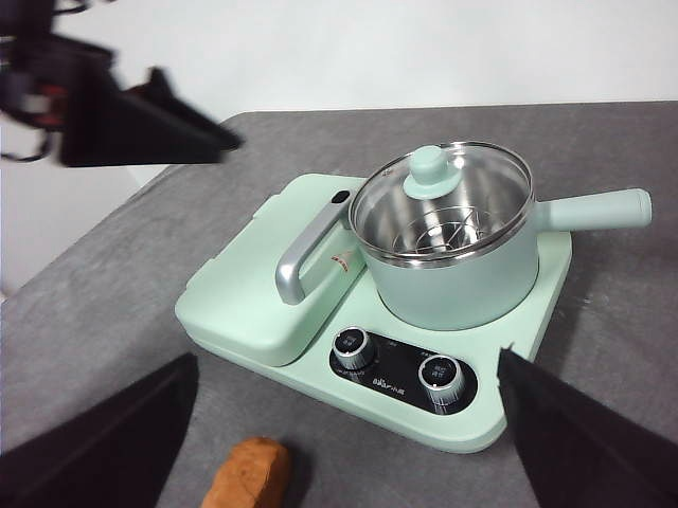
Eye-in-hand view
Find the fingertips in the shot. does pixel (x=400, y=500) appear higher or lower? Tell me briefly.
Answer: Pixel (x=400, y=500) is lower in the shot.
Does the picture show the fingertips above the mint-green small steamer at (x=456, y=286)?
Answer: No.
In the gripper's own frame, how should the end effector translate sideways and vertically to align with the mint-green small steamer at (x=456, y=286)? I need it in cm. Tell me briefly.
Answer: It's 8.5 cm to the right and 8.9 cm down.
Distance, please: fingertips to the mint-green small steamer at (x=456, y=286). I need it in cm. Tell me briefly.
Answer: Close to 26.6 cm.
